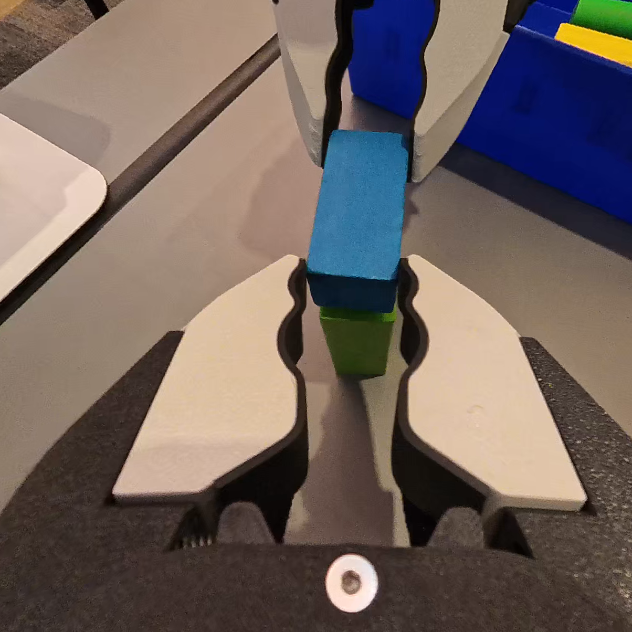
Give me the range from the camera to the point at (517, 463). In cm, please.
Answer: 6.7 cm.
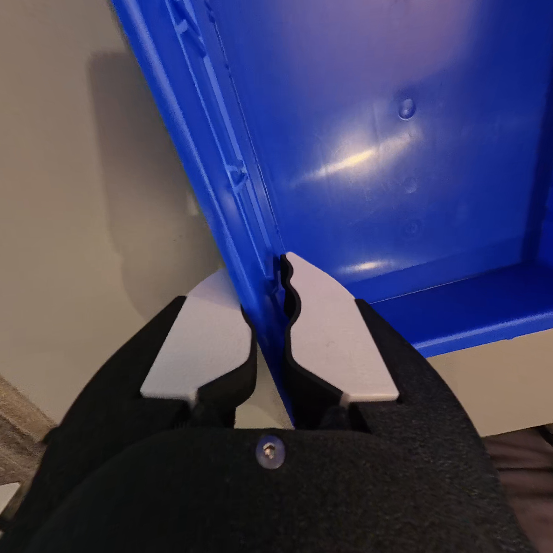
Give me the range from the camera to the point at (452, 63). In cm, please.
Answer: 14.1 cm.
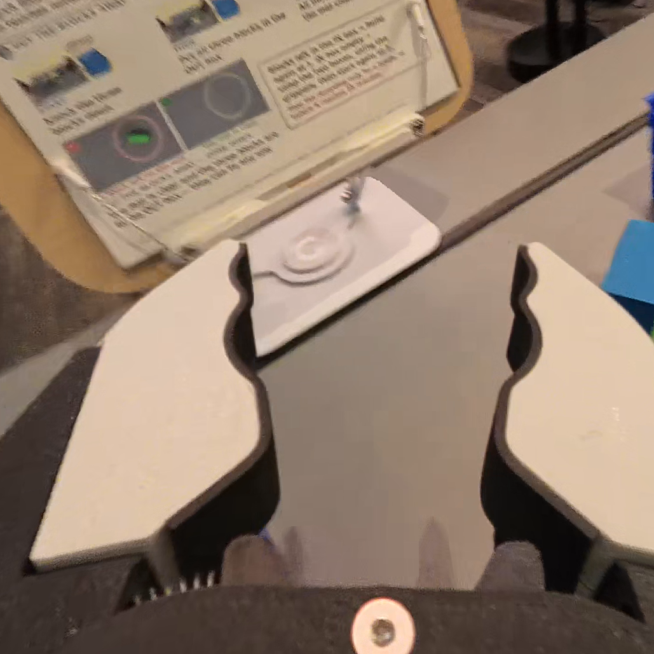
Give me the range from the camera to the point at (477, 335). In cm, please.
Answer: 40.4 cm.
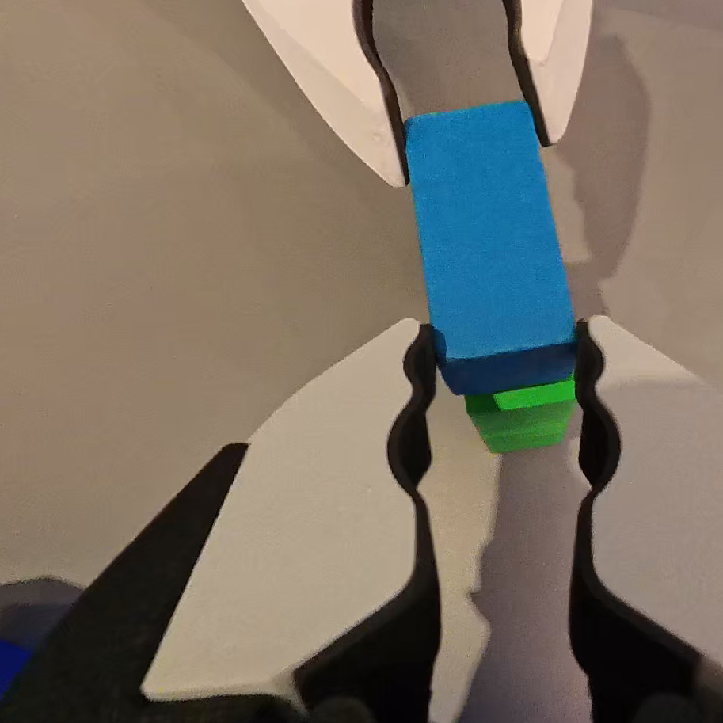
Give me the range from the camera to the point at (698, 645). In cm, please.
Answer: 6.0 cm.
